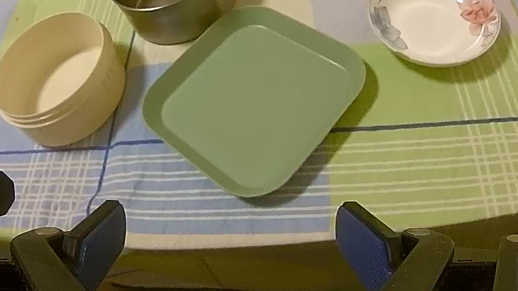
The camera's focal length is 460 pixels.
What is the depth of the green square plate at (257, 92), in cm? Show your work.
Real span ~ 13.8 cm
Edge pixels: (194, 164), (308, 26)
Span in pixels = sqrt((308 - 194)**2 + (164 - 26)**2) = 179 px
Distance = focal length * real span / span in pixels = 460 * 13.8 / 179 = 35.5 cm
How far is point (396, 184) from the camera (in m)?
0.276
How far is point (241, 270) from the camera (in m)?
0.310
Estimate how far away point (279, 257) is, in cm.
28.6
